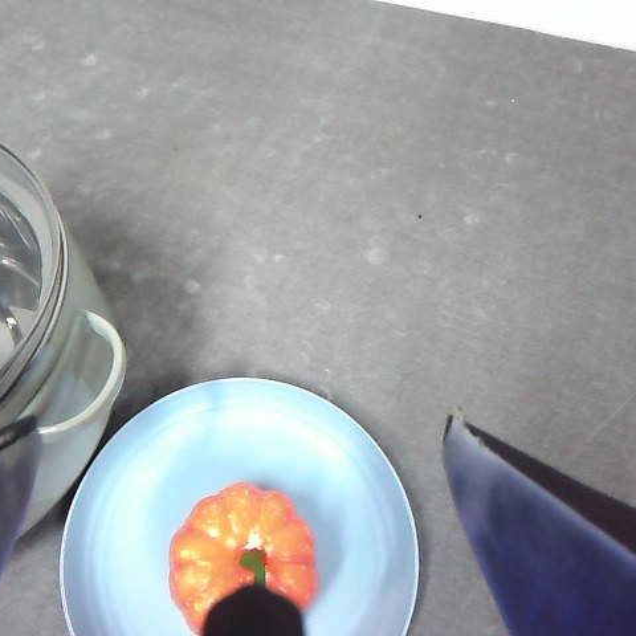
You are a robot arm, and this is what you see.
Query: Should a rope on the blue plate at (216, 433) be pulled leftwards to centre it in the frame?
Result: no
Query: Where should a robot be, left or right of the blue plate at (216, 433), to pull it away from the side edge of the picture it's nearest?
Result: right
